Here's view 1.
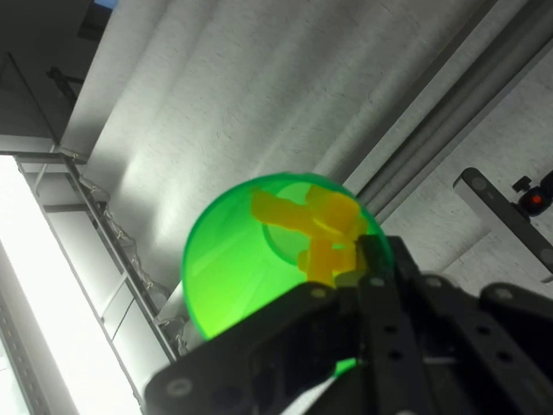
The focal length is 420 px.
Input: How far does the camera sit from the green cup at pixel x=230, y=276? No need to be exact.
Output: Roughly 189mm.
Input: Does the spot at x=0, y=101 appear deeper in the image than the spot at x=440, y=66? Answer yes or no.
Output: Yes.
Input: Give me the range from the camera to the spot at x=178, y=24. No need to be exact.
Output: Roughly 1430mm.
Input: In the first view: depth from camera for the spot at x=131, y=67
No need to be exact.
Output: Roughly 1651mm.
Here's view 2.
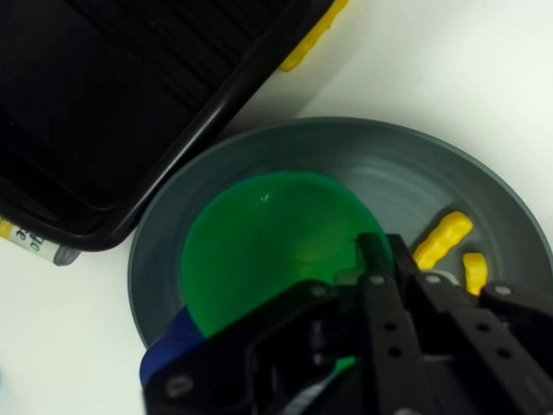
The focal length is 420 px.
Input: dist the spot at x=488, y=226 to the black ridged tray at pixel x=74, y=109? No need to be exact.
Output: Roughly 249mm.
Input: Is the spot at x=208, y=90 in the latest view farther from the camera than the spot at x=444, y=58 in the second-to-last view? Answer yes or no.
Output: No.
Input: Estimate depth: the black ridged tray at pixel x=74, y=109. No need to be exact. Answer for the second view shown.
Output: Roughly 255mm.
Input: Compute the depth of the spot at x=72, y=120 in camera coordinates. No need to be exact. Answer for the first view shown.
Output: Roughly 1770mm.
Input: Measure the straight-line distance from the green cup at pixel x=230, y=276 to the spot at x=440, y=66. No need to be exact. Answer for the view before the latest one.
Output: Roughly 921mm.
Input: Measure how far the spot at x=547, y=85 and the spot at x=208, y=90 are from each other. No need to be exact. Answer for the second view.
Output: Roughly 177mm.
